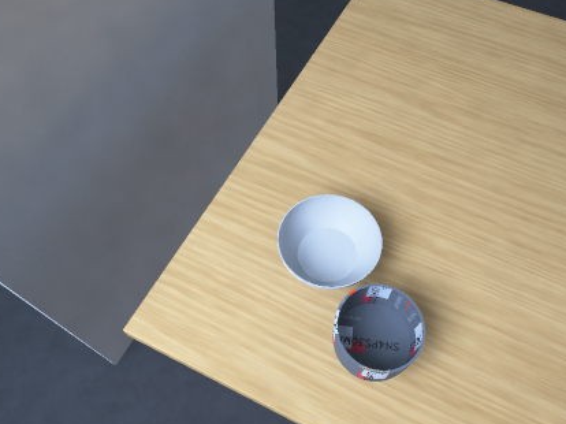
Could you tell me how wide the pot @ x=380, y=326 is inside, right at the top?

0.11 meters

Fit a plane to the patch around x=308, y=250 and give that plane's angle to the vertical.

90 deg

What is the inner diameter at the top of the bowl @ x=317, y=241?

0.15 meters

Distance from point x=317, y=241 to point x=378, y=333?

0.17 meters

